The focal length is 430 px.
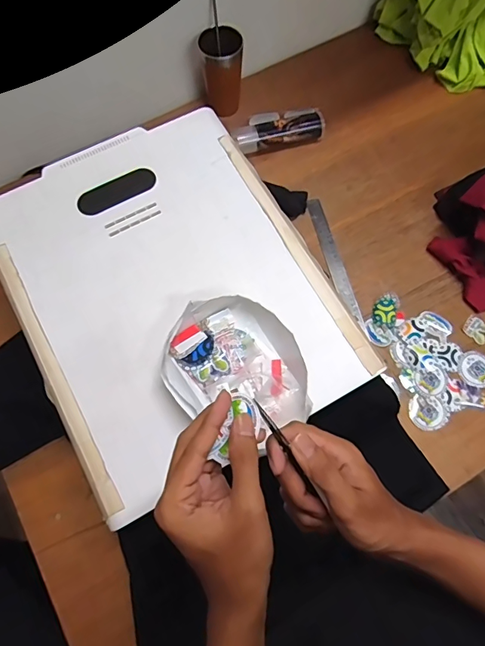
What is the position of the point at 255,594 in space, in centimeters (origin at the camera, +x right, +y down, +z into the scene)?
(0.9, 18.6, 29.6)

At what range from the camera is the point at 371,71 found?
966mm

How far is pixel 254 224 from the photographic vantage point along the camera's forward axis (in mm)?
630

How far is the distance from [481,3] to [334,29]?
30.3cm

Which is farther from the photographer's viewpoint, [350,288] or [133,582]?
[350,288]

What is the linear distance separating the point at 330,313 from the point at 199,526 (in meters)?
0.366

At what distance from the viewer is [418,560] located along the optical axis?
34.4 centimetres

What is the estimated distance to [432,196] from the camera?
846 mm

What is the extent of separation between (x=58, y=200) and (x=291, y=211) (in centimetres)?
40.6

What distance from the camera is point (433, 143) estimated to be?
89.8cm

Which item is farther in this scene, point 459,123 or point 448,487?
point 459,123

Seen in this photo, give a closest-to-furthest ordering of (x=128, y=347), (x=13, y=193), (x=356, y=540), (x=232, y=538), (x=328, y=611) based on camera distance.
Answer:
(x=232, y=538) < (x=356, y=540) < (x=328, y=611) < (x=128, y=347) < (x=13, y=193)

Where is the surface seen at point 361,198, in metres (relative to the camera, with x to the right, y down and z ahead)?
(0.231, -0.243, 0.844)

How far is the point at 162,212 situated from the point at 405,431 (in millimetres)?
517

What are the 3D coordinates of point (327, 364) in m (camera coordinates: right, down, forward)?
(0.112, 0.055, 0.571)

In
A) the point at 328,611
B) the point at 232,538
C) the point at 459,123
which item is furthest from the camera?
the point at 459,123

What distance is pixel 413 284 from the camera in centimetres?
78.6

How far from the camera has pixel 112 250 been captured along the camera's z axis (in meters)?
0.622

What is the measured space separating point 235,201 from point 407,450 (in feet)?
1.536

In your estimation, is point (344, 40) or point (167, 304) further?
point (344, 40)

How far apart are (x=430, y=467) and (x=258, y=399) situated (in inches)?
13.43

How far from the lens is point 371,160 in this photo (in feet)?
2.879

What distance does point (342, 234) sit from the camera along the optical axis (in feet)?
2.698
